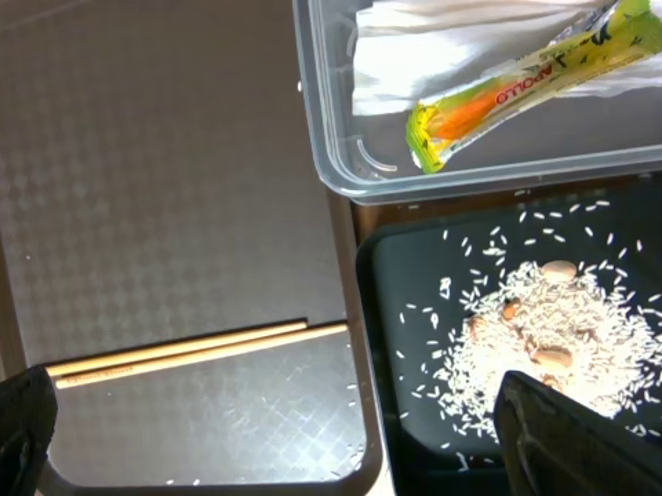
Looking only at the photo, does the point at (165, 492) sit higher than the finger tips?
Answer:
No
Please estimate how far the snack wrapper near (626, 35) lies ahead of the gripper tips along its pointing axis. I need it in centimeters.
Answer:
Roughly 17.9 centimeters
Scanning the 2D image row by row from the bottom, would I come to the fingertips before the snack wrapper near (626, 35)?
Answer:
Yes
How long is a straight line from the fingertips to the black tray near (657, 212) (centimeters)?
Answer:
Roughly 28.0 centimeters
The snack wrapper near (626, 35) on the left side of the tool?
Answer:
No
